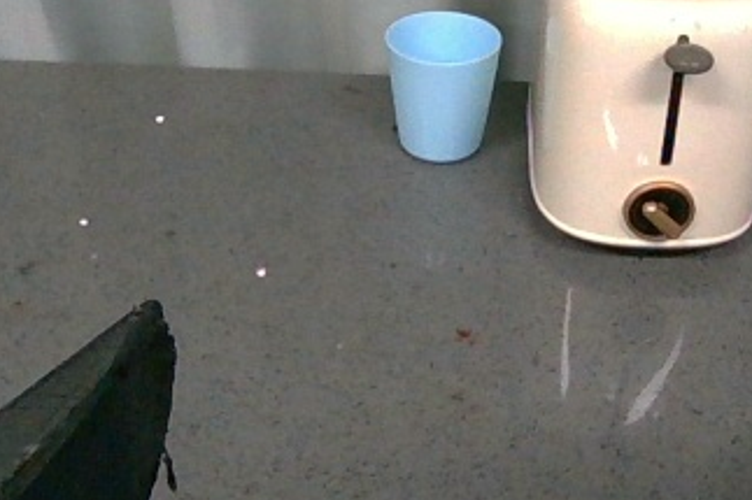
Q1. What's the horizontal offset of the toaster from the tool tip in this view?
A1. right 9.1 cm

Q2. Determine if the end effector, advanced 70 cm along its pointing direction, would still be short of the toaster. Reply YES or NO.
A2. NO

